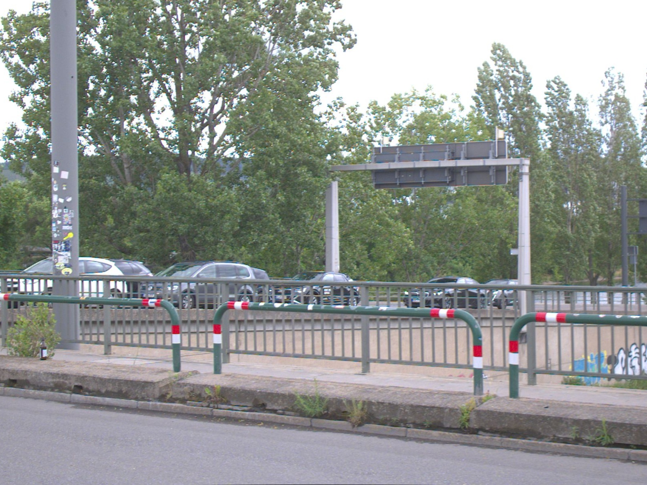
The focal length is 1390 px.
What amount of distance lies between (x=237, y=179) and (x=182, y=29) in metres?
9.71

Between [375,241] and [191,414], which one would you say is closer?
[191,414]

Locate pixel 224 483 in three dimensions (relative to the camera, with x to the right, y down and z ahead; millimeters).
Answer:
(-653, 1582, 9146)

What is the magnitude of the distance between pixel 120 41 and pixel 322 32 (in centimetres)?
966

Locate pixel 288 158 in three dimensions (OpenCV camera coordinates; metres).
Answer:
(-1.60, -3.83, 63.33)

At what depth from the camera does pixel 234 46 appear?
204 feet

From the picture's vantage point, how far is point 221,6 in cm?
7172

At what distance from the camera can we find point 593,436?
1030 centimetres

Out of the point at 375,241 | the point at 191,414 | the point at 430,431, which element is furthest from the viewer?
the point at 375,241

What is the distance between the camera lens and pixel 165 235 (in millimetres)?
66007

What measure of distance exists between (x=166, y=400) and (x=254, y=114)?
48921 mm

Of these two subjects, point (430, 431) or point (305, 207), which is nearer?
point (430, 431)

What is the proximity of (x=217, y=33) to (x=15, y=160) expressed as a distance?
12327mm

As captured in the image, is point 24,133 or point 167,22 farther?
point 24,133

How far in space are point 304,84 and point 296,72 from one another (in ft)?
2.71

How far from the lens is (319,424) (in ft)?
39.2

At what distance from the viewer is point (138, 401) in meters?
13.4

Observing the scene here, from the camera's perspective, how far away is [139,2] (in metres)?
60.4

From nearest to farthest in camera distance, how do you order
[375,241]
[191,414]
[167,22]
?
1. [191,414]
2. [167,22]
3. [375,241]

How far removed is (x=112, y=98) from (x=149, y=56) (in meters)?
4.81

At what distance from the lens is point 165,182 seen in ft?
219

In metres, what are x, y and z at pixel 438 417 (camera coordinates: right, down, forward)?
(0.92, 1.40, 11.18)

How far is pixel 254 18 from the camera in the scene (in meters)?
64.3
